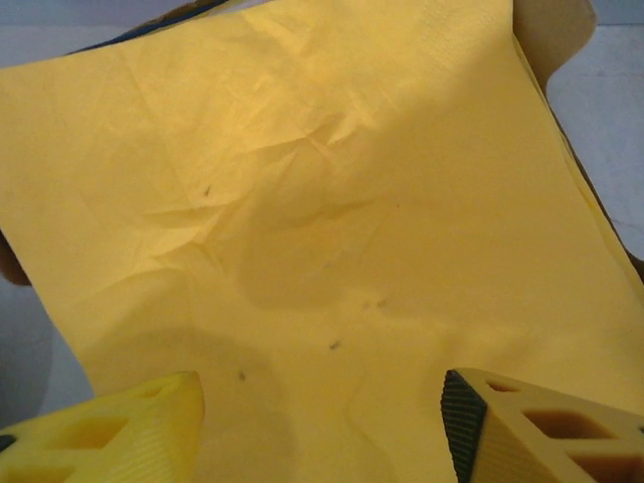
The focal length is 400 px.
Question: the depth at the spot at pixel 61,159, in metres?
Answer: 0.127 metres

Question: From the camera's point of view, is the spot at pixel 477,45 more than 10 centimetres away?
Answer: yep

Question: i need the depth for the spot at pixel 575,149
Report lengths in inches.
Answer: 7.2 inches

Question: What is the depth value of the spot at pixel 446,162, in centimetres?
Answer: 15.0 centimetres

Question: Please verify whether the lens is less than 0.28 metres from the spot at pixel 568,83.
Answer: yep

